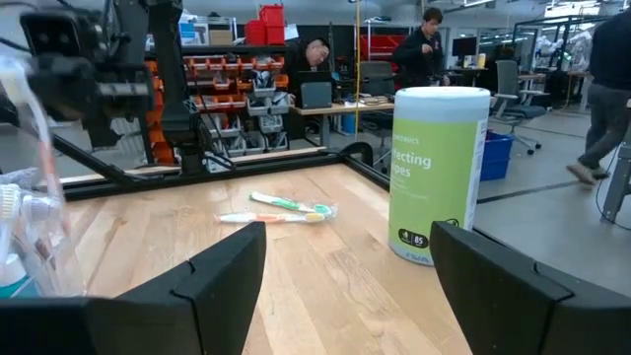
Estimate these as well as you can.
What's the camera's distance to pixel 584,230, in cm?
It's about 206.6 cm away.
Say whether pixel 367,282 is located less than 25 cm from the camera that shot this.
no
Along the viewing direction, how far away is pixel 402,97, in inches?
14.5 in from the camera.
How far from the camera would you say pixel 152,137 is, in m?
Roughly 2.650 m from the viewpoint.
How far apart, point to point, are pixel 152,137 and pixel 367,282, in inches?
Around 107.0 in.
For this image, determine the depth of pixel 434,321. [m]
0.320 m.
